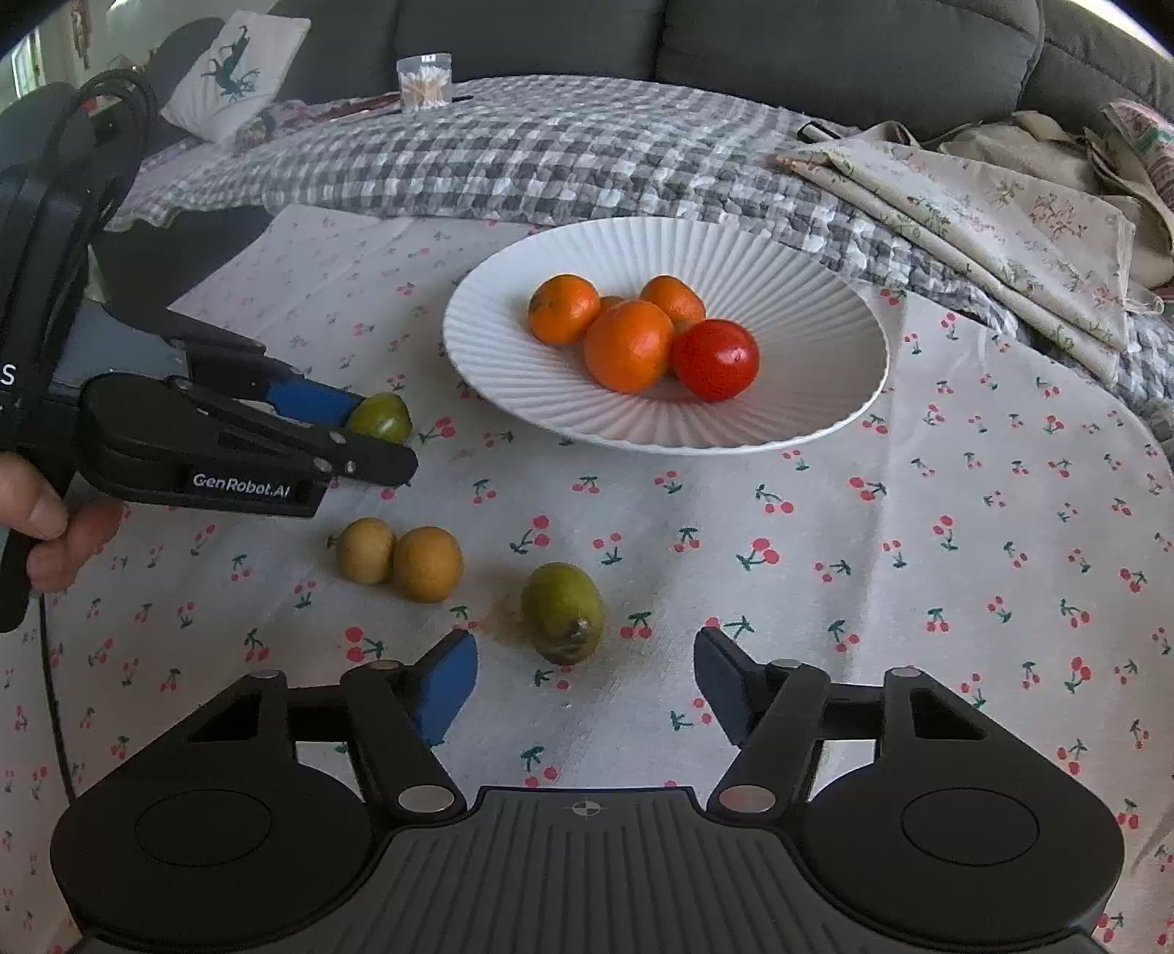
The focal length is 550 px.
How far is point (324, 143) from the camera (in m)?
0.464
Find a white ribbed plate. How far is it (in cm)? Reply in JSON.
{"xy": [822, 382], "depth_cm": 22.4}
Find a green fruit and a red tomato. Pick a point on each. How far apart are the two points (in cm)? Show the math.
Green fruit: pixel (382, 417), depth ~ 22.7 cm
Red tomato: pixel (716, 360), depth ~ 21.9 cm
Gap in the image plane ~ 14.5 cm
Depth gap = 22.7 - 21.9 = 0.8 cm
Total distance = sqrt(gap in the image plane**2 + depth gap**2) = sqrt(14.5**2 + 0.8**2) = 14.5 cm
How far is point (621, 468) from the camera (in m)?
0.231
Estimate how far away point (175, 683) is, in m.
0.167
